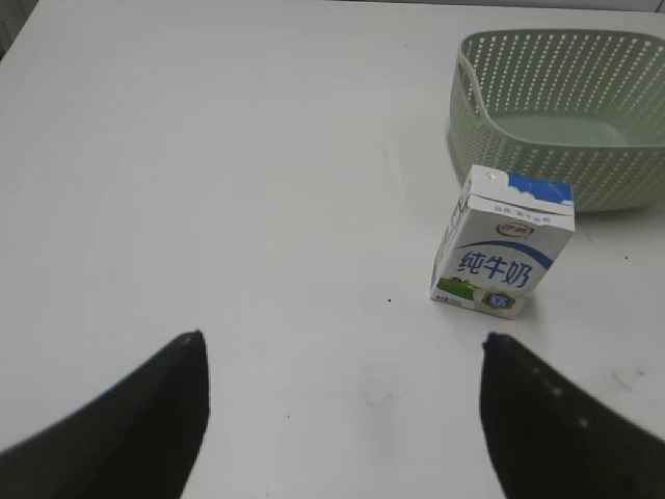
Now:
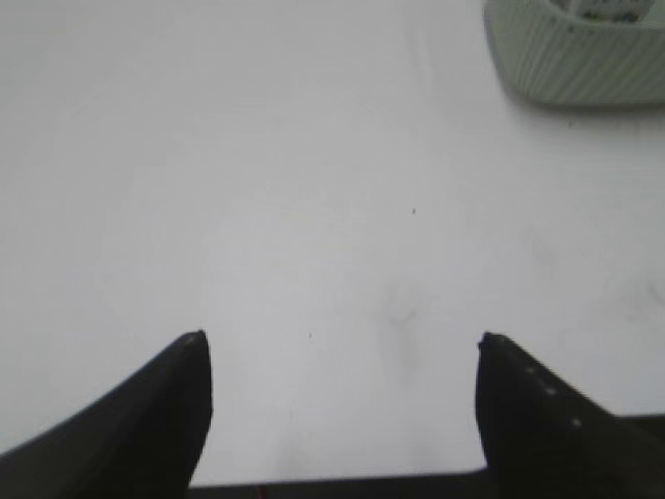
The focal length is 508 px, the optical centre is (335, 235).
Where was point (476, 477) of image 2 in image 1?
out of view
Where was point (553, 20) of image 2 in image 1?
[502, 139]
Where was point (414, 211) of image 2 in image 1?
[390, 300]
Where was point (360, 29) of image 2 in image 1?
[342, 145]
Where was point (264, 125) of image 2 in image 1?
[255, 222]
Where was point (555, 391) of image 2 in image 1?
on the gripper
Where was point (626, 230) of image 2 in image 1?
[585, 321]
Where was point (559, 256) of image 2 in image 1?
hidden
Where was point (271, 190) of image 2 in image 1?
[258, 279]
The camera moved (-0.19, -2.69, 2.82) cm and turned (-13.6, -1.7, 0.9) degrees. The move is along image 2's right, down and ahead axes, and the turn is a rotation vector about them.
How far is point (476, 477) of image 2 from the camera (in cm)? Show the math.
Same point in image 1: out of view, so can't triangulate
Depth by eye ≈ 29.6 cm
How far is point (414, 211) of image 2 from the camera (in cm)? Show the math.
Same point in image 1: (390, 300)
Lens distortion: small
With the camera's turn undone = (390, 300) rotated by (13.6, 1.7, -0.9) degrees = (405, 178)
Disparity in y = 178 − 211 = -33 px
Pixels from centre = 178 − 235 = -57 px
Depth = (focal length × move down − pixels from centre × move ahead) ÷ disparity = (508 × (-2.69) − (-57) × 2.82) ÷ (-33) = (-1366.52 − (-160.74)) ÷ (-33) = -1205.78 ÷ (-33) = 36.5 cm
